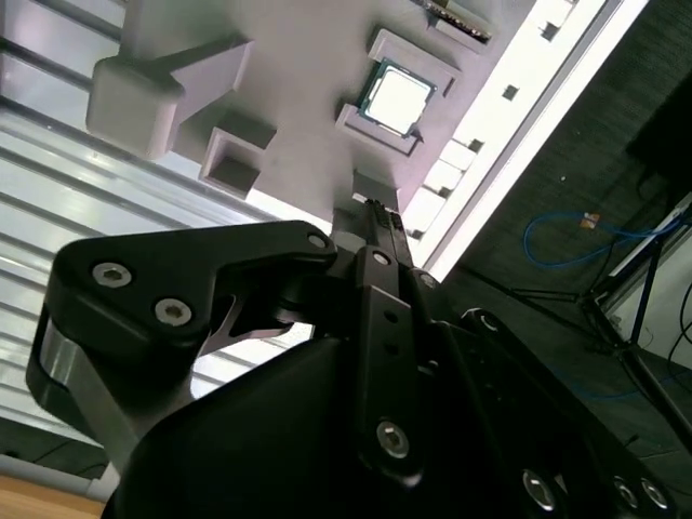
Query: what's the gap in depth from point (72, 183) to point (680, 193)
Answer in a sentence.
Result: The camera's distance to point (680, 193) is greater than its distance to point (72, 183) by 33.5 in.
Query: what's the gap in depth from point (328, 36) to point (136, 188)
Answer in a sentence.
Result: The camera's distance to point (136, 188) is greater than its distance to point (328, 36) by 2.6 in.
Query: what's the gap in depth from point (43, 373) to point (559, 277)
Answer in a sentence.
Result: The camera's distance to point (559, 277) is greater than its distance to point (43, 373) by 50.3 in.
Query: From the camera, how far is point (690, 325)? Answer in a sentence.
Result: The depth at point (690, 325) is 50.2 in.
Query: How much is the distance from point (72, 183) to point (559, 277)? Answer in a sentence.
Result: The actual distance between point (72, 183) and point (559, 277) is close to 53.9 in.
